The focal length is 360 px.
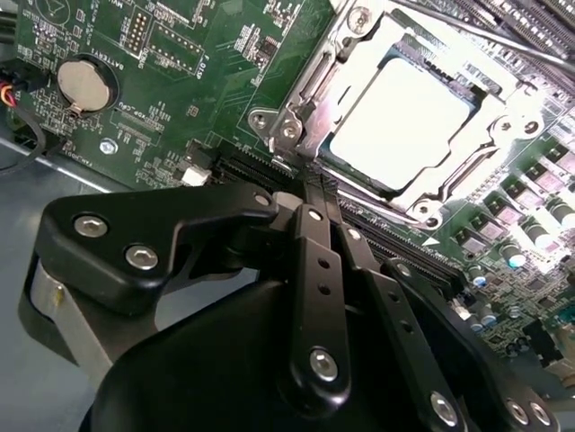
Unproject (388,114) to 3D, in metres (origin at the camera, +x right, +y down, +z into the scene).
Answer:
(0.039, -0.038, 0.135)

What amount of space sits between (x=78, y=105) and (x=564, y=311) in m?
0.263

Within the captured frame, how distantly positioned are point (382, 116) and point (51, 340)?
0.124 metres

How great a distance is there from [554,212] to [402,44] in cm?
10.6

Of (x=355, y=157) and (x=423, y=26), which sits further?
(x=355, y=157)

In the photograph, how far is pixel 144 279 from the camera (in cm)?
6.7

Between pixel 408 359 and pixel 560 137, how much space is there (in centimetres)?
12.8

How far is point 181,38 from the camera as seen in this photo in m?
0.132

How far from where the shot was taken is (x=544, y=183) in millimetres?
147

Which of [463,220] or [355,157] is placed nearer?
[355,157]

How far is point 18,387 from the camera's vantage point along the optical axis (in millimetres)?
263

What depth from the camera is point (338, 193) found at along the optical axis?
162 mm

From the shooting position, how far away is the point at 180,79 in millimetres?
140

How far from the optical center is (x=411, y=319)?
0.086m

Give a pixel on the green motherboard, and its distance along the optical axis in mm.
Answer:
(172, 81), 141 mm

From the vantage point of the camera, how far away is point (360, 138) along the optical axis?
5.54 inches

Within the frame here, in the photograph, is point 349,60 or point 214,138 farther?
point 214,138

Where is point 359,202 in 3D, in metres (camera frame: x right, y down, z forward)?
(0.034, -0.005, 0.165)
